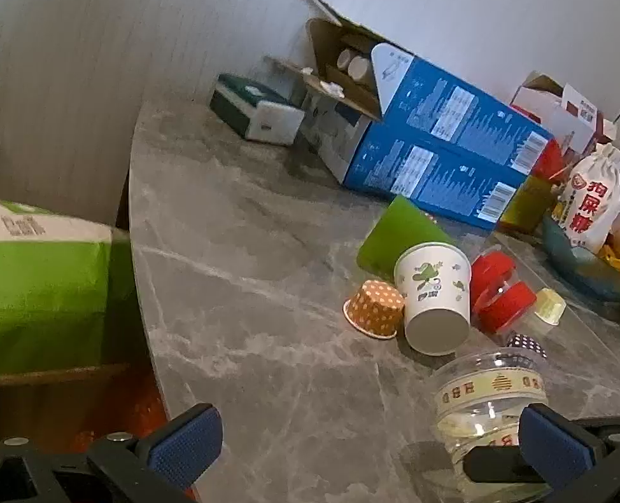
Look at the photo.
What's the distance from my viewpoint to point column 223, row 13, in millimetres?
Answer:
676 mm, roughly.
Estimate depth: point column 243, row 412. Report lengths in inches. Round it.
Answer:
It's roughly 10 in from the lens.
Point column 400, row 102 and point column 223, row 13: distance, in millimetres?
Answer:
That's roughly 330 mm.
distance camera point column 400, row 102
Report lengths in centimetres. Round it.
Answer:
Looks like 58 cm.
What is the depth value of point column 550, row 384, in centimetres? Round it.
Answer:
It's 40 cm away.
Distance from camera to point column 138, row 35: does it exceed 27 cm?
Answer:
yes
